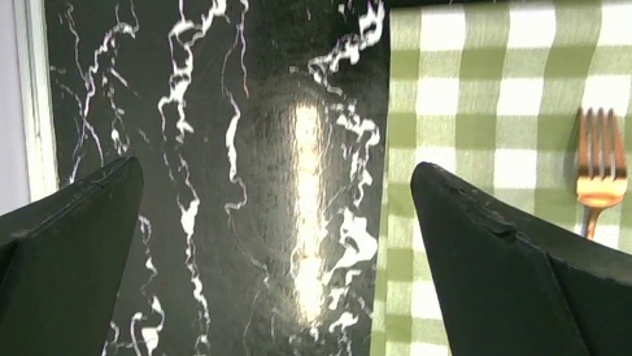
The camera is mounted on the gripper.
Looking at the image, how far left or right of the fingertips is the green-and-white checked cloth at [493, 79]?
Right by 13.2 centimeters
Relative to where the hand is now, is the copper fork left or right?
Right
Is the gripper going to be short of the copper fork even after moving 4.6 centimeters in the direction it points? Reply YES or NO.
YES
Estimate depth: the green-and-white checked cloth.
Around 31.5 centimeters
